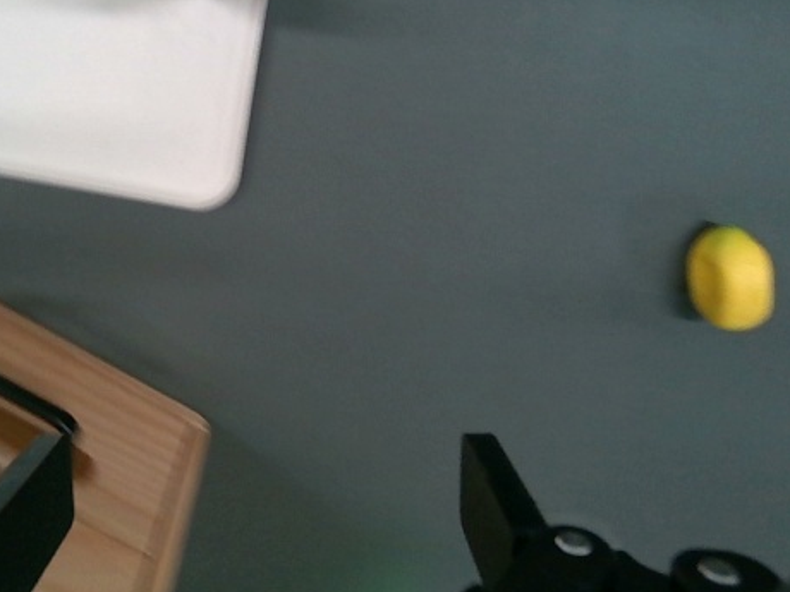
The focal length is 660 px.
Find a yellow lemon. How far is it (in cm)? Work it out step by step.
Pixel: (729, 266)
Edges: (729, 227), (729, 330)
Span in pixels = 330 - 227 = 103 px
Actual span ≈ 8.0 cm
Depth = focal length × actual span / span in pixels = 660 × 8.0 / 103 = 51.3 cm
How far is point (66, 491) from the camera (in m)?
0.140
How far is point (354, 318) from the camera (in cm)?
55.8
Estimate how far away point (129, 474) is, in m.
0.483
